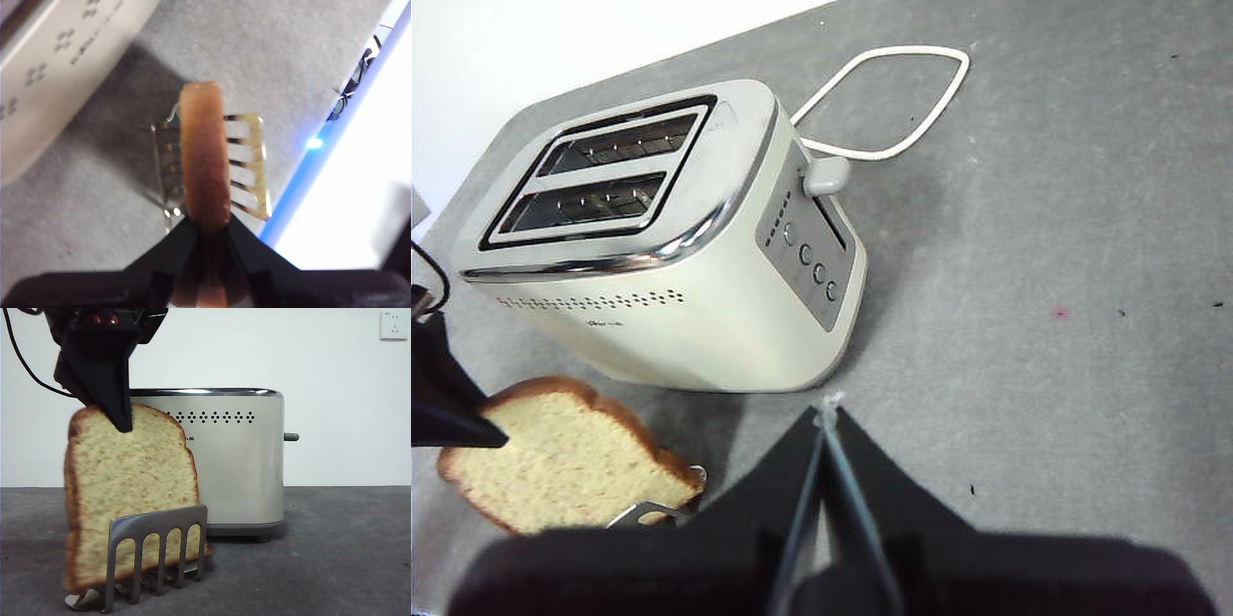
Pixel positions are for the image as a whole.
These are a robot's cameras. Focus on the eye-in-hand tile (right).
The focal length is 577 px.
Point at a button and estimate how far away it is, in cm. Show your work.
Pixel: (825, 174)
Endpoints: (803, 177), (847, 177)
Apparent size = 847 - 803 = 44 px
True size ≈ 2.8 cm
Distance from the camera = focal length × true size / apparent size = 577 × 2.8 / 44 = 36.7 cm
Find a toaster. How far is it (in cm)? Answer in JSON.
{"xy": [669, 269], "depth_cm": 31.5}
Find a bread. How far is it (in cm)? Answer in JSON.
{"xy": [559, 460], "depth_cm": 34.1}
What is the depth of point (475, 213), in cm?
43.6
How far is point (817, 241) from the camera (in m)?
0.386
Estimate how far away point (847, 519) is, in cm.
9.7
